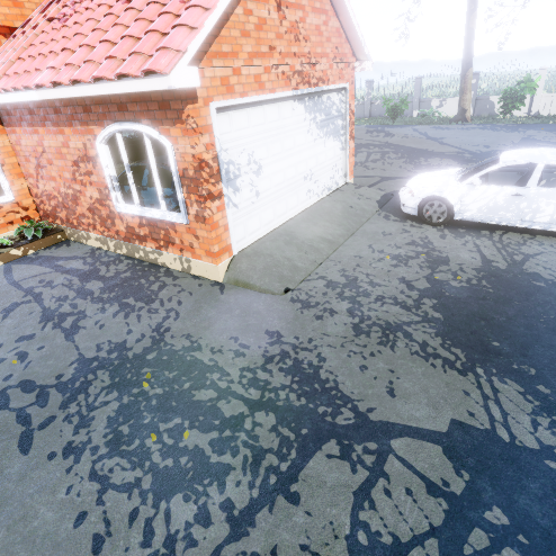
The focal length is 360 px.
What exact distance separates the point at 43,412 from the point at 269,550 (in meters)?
2.98

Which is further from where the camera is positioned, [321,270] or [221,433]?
[321,270]

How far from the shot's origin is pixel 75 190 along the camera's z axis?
25.3ft

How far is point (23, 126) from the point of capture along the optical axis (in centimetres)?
773

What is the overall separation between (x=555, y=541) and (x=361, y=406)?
1724 millimetres

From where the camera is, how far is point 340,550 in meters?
2.76

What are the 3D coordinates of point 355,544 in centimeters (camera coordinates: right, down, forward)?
(58, 198, 279)

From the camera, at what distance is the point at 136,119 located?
5696mm

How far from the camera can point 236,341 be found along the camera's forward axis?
16.3 ft

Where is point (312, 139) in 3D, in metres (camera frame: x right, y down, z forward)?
(0.81, -3.26, 8.21)

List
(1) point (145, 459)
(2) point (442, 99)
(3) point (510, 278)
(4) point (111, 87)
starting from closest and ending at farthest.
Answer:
(1) point (145, 459) < (4) point (111, 87) < (3) point (510, 278) < (2) point (442, 99)

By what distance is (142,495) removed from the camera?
3270 mm

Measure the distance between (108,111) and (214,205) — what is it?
2.42 metres

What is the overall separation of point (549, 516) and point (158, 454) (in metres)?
3.34

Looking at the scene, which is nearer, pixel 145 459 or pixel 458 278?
pixel 145 459

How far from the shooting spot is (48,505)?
3.28m

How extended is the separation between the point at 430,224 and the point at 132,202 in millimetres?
6573

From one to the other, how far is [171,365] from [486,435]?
11.7 feet

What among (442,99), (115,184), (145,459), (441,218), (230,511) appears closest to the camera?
(230,511)

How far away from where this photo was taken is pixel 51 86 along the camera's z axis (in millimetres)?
5622

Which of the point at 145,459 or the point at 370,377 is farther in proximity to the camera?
the point at 370,377

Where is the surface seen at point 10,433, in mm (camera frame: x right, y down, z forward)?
(-2837, 1643, 3988)

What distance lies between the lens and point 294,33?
6.62m
